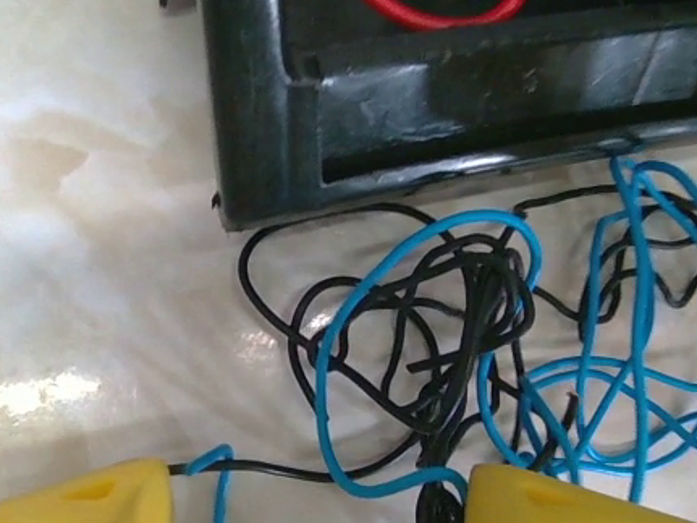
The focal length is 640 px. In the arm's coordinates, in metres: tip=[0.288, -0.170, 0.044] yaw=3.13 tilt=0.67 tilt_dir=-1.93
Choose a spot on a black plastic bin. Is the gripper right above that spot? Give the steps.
Black plastic bin: pixel (683, 13)
Where the gripper would land: (277, 463)
Offset right in the picture: about 0.058 m
Offset up in the picture: about 0.077 m
Picture right, in the arm's axes = (cos(yaw), sin(yaw)) = (cos(3.13), sin(3.13)) = (-1.000, 0.012)
Picture up, in the arm's axes = (-sin(yaw), cos(yaw)) = (-0.012, -1.000)
Move = offset right * picture right + offset up * picture up = 0.058 * (-1.000, 0.012) + 0.077 * (-0.012, -1.000) = (-0.059, -0.076) m
Goal = tip + move = (0.288, -0.170) + (-0.059, -0.076) = (0.229, -0.246) m
Length of the move = sqrt((-0.059)^2 + (-0.076)^2) = 0.096 m
Lined up (within 0.02 m)? 0.096 >= 0.02, so no
